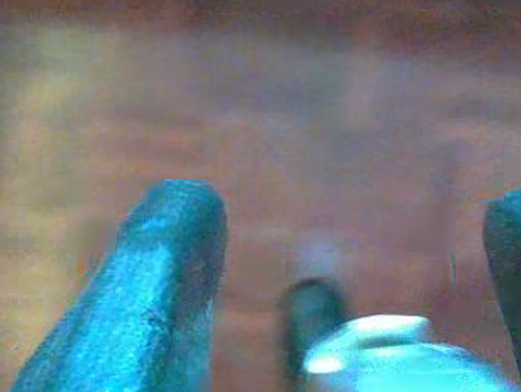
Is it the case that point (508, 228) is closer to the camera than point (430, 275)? Yes.
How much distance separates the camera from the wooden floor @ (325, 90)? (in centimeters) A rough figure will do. Approximately 64 centimeters.
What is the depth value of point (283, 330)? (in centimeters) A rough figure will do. Approximately 64 centimeters.
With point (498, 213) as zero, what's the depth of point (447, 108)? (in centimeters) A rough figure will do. Approximately 53 centimeters.
